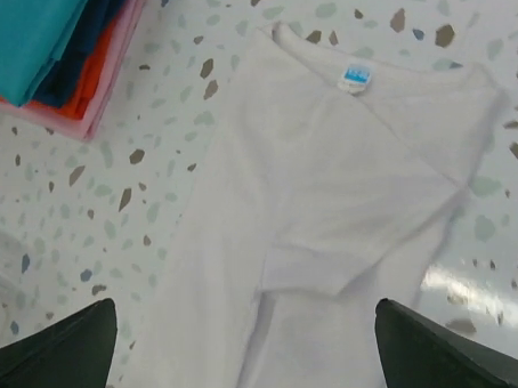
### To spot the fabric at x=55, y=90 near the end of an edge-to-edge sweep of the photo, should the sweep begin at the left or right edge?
right

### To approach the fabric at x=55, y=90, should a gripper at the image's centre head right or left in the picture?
left

